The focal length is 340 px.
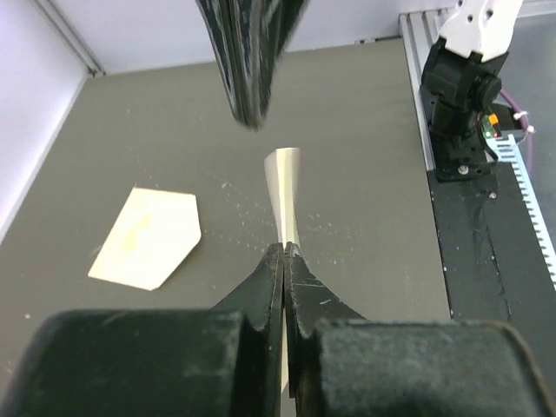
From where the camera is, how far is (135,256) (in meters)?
0.513

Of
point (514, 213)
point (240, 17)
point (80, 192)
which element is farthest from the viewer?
point (80, 192)

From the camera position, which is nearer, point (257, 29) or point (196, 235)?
point (257, 29)

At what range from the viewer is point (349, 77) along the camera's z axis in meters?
0.629

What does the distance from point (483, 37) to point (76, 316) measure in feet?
1.472

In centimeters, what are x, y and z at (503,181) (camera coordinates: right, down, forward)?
(30.4, -3.8, 46.3)

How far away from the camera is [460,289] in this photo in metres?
0.405

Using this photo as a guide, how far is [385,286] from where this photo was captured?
42.6 centimetres

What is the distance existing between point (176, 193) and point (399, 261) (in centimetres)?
36.1

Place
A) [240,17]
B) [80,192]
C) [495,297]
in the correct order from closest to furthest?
[240,17] < [495,297] < [80,192]

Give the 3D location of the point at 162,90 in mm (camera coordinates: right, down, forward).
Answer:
(-254, -249, 712)

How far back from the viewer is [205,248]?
1.639 feet

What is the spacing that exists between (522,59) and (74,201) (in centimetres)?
81.4

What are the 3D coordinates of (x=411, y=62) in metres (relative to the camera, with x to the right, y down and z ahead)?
(0.236, -0.267, 0.617)

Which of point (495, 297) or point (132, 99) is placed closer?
point (495, 297)

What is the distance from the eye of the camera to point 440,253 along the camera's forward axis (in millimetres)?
436

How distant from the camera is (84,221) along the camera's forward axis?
1.868 feet

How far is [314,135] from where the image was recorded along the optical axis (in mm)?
573

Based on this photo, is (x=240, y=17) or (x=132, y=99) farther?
(x=132, y=99)

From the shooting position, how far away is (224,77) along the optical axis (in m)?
0.133

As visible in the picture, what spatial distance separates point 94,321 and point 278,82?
26.53 inches

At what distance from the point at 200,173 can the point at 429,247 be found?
37.4 centimetres

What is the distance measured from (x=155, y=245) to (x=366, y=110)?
0.410 meters
